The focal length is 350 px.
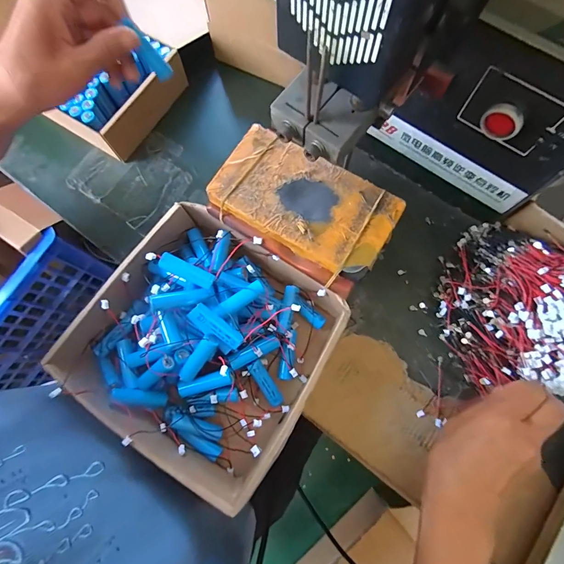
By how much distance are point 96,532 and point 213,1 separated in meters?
0.486

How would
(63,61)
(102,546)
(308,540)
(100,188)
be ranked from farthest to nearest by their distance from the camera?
(308,540), (100,188), (63,61), (102,546)

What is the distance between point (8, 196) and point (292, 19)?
86.4 cm

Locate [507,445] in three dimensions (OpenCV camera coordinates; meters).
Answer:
(0.158, 0.115, 0.245)

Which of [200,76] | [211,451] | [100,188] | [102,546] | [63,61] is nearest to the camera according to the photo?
[102,546]

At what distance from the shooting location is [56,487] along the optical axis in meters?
0.229

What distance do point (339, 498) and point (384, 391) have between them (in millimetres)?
807

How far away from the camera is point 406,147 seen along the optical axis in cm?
36.5

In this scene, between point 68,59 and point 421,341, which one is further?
point 421,341

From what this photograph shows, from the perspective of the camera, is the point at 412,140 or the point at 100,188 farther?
the point at 100,188

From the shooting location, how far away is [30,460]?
0.235 metres

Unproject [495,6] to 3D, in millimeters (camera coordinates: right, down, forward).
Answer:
(135, -174, 219)

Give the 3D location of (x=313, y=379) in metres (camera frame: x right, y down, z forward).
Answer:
(0.025, 0.080, 0.285)

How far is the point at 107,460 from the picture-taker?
0.276 meters

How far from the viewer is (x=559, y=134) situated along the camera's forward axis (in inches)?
10.20

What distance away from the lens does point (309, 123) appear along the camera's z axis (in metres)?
0.210

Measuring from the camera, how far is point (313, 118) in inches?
8.27

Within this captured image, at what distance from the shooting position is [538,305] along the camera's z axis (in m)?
0.306

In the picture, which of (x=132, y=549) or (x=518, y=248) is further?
(x=518, y=248)

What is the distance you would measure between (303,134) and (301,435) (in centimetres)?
45.7

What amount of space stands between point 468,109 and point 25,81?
13.39 inches

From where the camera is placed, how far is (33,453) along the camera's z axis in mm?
241

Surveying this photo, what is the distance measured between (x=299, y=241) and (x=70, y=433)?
24.1 centimetres
